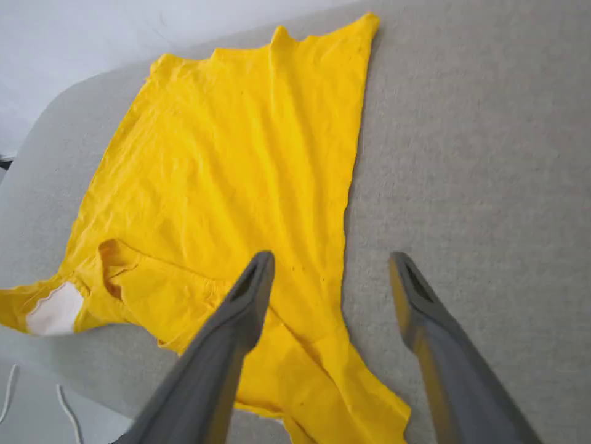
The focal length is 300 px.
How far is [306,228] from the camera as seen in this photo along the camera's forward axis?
0.774ft

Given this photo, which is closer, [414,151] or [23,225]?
[414,151]

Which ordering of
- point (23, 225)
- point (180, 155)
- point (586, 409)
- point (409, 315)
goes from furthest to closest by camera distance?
point (23, 225) → point (180, 155) → point (586, 409) → point (409, 315)

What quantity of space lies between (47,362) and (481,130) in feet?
1.545

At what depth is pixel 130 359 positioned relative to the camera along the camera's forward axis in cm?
28.5

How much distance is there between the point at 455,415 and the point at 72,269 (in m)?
0.401

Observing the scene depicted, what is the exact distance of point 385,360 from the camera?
0.191 m

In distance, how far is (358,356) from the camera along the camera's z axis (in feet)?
0.621

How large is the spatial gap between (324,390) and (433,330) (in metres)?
0.138

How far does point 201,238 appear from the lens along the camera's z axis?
0.919 feet

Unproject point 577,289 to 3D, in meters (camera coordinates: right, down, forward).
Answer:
(0.165, 0.040, 0.156)

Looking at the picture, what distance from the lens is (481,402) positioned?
0.185ft

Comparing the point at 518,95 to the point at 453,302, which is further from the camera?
the point at 518,95

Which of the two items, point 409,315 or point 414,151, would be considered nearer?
point 409,315

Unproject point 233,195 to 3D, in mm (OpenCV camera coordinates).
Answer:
(-55, -24, 281)

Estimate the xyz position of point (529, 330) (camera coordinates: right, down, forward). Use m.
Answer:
(0.136, 0.064, 0.161)

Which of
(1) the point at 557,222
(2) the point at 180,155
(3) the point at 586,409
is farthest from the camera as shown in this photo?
(2) the point at 180,155

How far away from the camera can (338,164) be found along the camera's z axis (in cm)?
24.4

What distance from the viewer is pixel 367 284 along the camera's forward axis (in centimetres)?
21.0

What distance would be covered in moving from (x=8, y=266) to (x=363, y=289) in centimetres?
47.5

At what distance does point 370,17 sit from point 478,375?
0.335 meters

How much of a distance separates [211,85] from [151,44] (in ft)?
1.410

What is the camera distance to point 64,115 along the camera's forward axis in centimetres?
56.7
